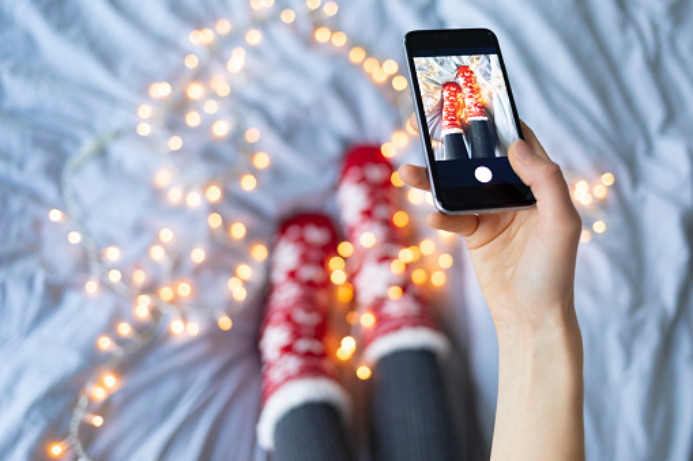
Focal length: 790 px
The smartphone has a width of 77 millimetres.
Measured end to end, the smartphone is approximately 145 millimetres.
